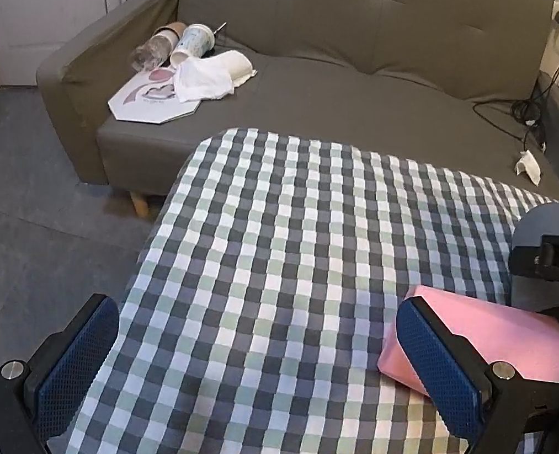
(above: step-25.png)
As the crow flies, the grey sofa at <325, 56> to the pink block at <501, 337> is 36.0 inches.
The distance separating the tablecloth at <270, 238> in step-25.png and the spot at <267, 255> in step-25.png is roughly 0.6 inches.
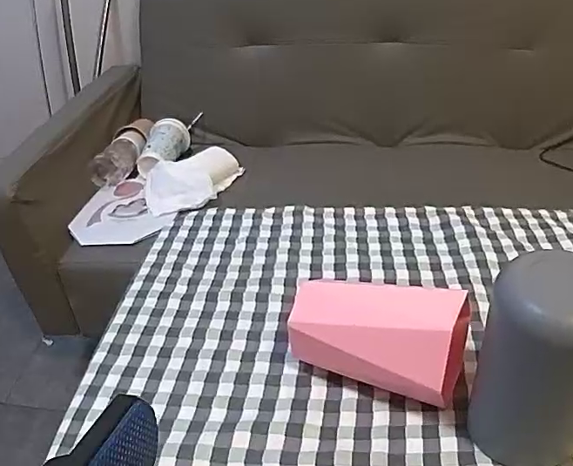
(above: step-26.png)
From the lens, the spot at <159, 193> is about 38.3 inches away.
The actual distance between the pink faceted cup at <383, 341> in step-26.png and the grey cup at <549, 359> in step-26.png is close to 3.7 inches.
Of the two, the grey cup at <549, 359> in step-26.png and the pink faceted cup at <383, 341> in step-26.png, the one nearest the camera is the grey cup.
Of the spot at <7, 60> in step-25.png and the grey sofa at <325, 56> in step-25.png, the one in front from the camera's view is the grey sofa at <325, 56> in step-25.png.
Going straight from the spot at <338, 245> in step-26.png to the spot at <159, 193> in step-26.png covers 23.8 inches.
